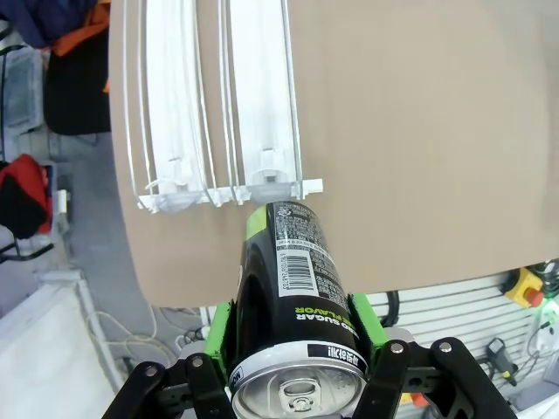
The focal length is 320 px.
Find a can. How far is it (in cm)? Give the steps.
Position in the image: (293, 263)
Opposite edges: (236, 310), (348, 310)
Span in the image = 348 - 236 = 112 px
True span ≈ 4.8 cm
Depth = focal length · true span / span in the image = 320 · 4.8 / 112 = 13.7 cm
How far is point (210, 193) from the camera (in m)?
0.404
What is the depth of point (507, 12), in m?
0.337
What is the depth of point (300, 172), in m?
0.400
